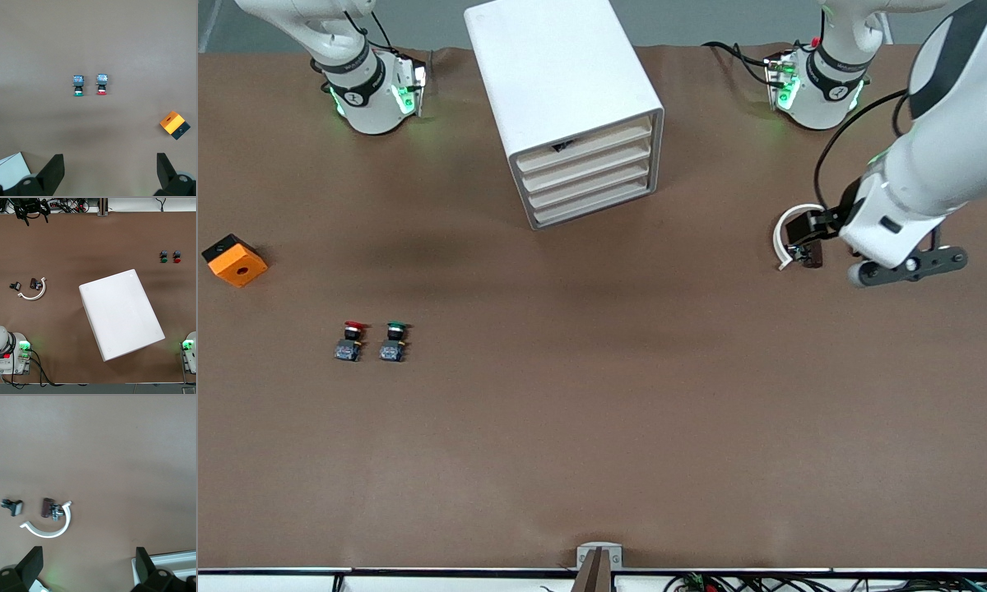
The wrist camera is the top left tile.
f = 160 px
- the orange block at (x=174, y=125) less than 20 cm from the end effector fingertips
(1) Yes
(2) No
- 2
